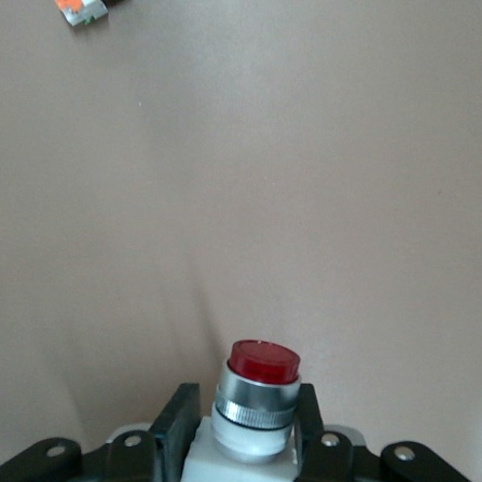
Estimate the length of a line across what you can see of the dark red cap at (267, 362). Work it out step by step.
Physical size ≈ 2.3 cm
Endpoints: (230, 353), (297, 370)
Size in pixels = √((297 - 230)² + (370 - 353)²) = 69 px
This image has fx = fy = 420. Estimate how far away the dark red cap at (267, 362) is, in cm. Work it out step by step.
Depth = focal length × physical size / size in pixels = 420 × 2.3 / 69 = 14.0 cm
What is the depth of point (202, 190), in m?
0.416
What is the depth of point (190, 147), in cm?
40.8
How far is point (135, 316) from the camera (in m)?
0.435
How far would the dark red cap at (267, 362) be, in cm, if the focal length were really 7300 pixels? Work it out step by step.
Depth = focal length × physical size / size in pixels = 7300 × 2.3 / 69 = 243.3 cm
